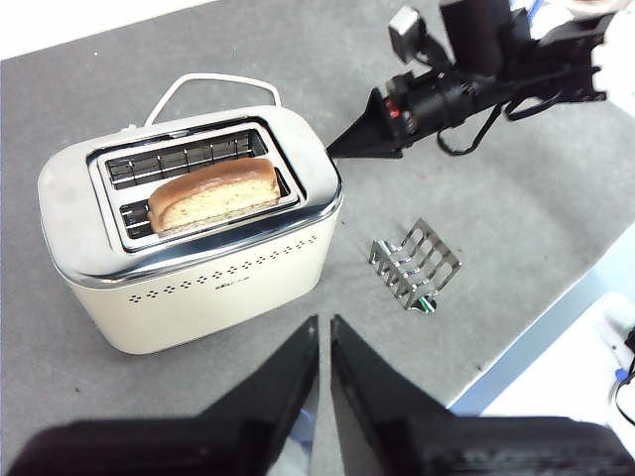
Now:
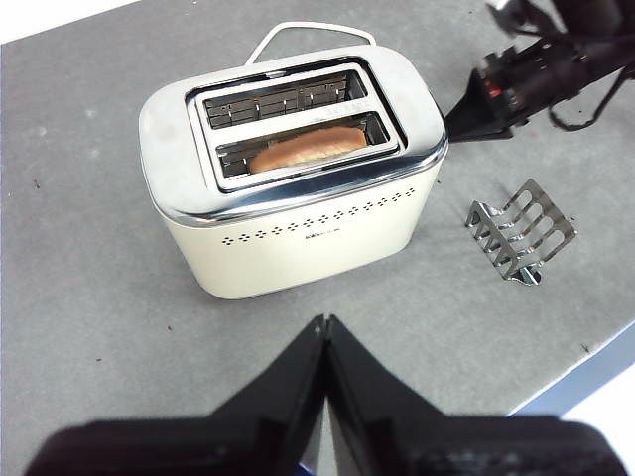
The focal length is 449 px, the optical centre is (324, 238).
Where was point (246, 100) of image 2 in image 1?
[150, 158]
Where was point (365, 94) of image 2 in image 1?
[266, 151]
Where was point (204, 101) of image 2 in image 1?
[107, 161]
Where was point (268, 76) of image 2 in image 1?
[171, 136]
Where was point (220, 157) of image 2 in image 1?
[125, 215]
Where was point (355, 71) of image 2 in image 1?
[256, 130]
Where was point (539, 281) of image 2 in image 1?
[435, 308]
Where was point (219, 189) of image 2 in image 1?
[124, 249]
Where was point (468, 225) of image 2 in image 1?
[371, 262]
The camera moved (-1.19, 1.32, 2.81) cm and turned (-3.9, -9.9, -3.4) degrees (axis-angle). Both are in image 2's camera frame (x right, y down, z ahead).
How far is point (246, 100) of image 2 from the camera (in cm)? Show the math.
Match in image 1: (150, 158)
Lens distortion: small
With the camera's turn undone = (150, 158) rotated by (3.9, 9.9, 3.4) degrees = (238, 123)
Disparity in y = 123 - 100 = 23 px
Pixels from centre = 123 - 238 = -115 px
Depth = (focal length * move down - pixels from centre * move ahead) / disparity = (449 * 1.32 - (-115) * 2.81) / 23 = (592.68 - (-323.15)) / 23 = 915.83 / 23 = 39.8 cm
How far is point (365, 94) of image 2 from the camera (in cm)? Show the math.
Match in image 1: (266, 151)
Lens distortion: small
With the camera's turn undone = (266, 151) rotated by (3.9, 9.9, 3.4) degrees = (350, 118)
Disparity in y = 118 - 94 = 24 px
Pixels from centre = 118 - 238 = -120 px
Depth = (focal length * move down - pixels from centre * move ahead) / disparity = (449 * 1.32 - (-120) * 2.81) / 24 = (592.68 - (-337.2)) / 24 = 929.88 / 24 = 38.7 cm
